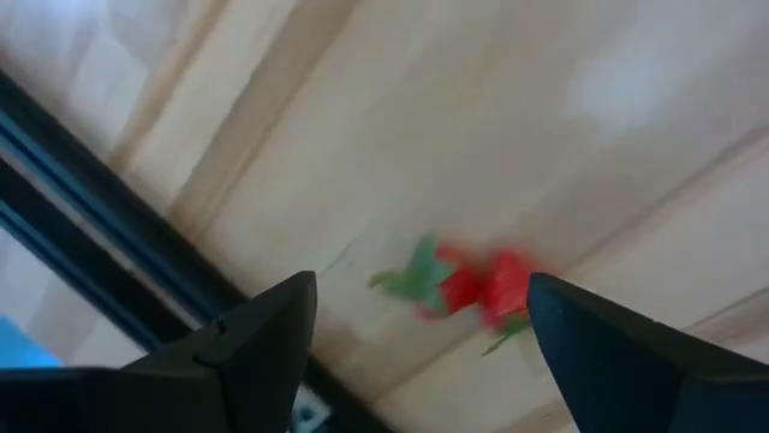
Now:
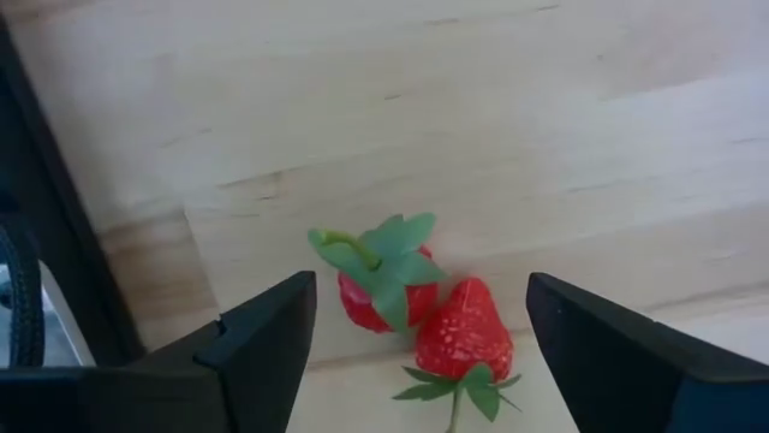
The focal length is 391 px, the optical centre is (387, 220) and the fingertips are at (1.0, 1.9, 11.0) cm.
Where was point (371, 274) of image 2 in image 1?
[416, 287]
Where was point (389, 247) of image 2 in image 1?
[419, 262]
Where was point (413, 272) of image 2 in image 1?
[439, 271]
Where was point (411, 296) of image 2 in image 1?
[448, 288]
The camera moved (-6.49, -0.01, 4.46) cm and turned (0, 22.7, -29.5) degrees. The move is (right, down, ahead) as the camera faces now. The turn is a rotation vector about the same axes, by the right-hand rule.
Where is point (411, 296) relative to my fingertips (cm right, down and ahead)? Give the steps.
Match in image 1: (448, 288)
Lens distortion: small
Corrected for the turn = (448, 288) rotated by (0, -22.7, 29.5) degrees = (254, 272)
Disparity in x = 254 - 411 = -157 px
Pixels from centre = 254 - 387 = -133 px
Depth = (focal length * move right - pixels from centre * move ahead) / disparity = (391 * (-6.49) - (-133) * 4.46) / (-157) = (-2537.59 - (-593.18)) / (-157) = -1944.41 / (-157) = 12.4 cm
Right of the camera = (x - centre x) * depth / focal length = (411 - 387) * 12.4 / 391 = 0.8 cm
Down from the camera = (y - centre y) * depth / focal length = (296 - 220) * 12.4 / 391 = 2.4 cm
From the fingertips = (right, down, depth) - fingertips = (0.8, 2.4, 12.4) - (1.0, 1.9, 11.0) = (-0.2, 0.5, 1.4) cm
Between the fingers? maybe
